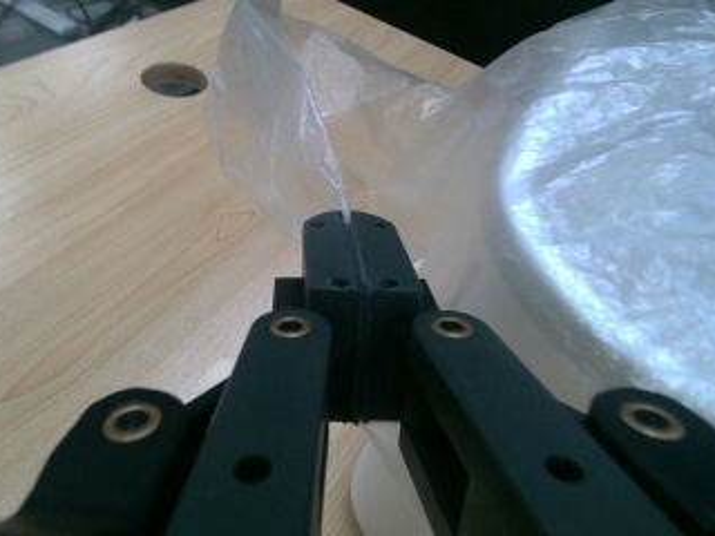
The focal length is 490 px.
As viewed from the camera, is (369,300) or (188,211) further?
(188,211)

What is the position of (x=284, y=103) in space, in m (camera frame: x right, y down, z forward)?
(-0.027, -0.060, 0.174)

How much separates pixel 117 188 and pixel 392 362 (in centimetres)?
23.7

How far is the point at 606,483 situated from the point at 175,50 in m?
0.42

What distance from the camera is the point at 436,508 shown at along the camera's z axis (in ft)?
0.24

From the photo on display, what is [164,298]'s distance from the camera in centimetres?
23.0

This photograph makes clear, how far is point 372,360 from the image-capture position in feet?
0.30

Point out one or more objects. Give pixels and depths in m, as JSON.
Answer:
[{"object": "bag", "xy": [289, 123], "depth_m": 0.174}]

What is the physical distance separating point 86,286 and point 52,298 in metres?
0.01

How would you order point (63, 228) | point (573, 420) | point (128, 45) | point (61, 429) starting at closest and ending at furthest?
point (573, 420)
point (61, 429)
point (63, 228)
point (128, 45)

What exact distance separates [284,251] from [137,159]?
0.371ft

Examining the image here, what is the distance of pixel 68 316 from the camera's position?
21.1 centimetres

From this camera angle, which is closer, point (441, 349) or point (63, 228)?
point (441, 349)

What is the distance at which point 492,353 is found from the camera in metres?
0.07

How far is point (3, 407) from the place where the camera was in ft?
0.59

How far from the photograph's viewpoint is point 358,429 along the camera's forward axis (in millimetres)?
213

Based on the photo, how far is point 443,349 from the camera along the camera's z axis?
0.08 meters

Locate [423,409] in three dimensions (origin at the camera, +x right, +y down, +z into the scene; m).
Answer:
(0.011, 0.023, 0.081)
